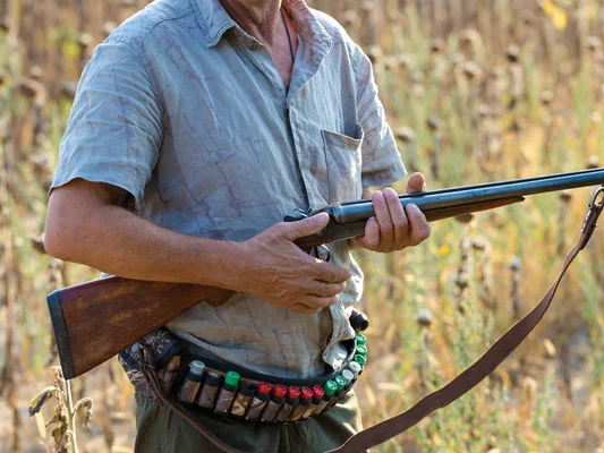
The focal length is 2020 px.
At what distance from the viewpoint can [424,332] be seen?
6.48 m

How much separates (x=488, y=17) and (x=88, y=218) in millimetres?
11211

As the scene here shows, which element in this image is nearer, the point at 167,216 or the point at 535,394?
the point at 167,216

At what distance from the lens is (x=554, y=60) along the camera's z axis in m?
13.6

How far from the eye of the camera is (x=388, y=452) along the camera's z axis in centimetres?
716

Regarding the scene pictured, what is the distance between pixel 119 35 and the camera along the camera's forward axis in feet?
12.8

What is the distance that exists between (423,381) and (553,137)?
509 centimetres

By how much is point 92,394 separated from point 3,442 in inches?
28.0

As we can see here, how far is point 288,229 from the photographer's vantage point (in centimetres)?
392

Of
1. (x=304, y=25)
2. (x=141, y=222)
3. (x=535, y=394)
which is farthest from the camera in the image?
(x=535, y=394)

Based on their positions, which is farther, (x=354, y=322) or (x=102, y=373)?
(x=102, y=373)

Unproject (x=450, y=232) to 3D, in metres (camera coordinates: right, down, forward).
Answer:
(0.61, 0.03, 8.26)

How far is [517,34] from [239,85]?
10.5 metres

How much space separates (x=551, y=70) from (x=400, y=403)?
21.4 ft

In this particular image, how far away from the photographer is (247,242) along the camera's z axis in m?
3.90

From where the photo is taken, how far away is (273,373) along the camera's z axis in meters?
4.18

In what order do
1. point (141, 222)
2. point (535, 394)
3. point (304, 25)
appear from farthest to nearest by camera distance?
point (535, 394) > point (304, 25) > point (141, 222)

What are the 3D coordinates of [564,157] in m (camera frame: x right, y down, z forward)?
(1.29, -0.34, 9.91)

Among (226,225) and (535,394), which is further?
(535,394)

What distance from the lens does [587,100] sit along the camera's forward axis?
11.0 metres

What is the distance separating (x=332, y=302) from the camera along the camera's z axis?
4.11 meters

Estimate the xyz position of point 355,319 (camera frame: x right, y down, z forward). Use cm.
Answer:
(13, 22, 473)

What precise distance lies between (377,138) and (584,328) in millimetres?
4415
